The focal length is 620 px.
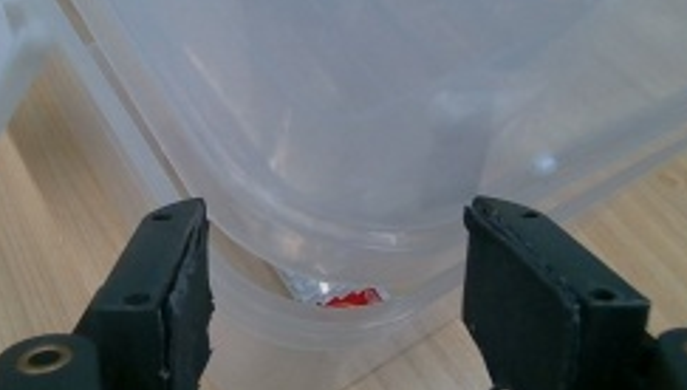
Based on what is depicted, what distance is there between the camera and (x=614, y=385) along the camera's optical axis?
0.08 m

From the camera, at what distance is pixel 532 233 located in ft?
0.30

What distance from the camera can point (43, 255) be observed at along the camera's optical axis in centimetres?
22.5

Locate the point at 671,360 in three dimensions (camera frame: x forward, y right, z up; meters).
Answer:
(0.070, 0.035, -0.018)

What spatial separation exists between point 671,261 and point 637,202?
0.03 m

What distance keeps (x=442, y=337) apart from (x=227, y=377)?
0.09m

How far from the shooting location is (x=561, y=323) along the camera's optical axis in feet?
0.26

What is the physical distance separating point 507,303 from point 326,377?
0.405ft

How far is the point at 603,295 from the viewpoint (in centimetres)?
7.8

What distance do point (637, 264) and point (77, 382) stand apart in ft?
0.88

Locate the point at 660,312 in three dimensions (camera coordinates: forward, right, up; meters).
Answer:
(0.268, 0.131, -0.049)

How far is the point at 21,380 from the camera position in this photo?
60 mm

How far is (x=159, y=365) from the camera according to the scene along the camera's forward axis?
0.07m

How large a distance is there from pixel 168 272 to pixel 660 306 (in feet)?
0.82

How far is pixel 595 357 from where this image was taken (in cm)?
7.6

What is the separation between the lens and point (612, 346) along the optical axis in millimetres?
76

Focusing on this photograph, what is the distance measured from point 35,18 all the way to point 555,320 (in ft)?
0.52

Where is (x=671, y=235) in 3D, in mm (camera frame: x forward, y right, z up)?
(293, 148, -19)
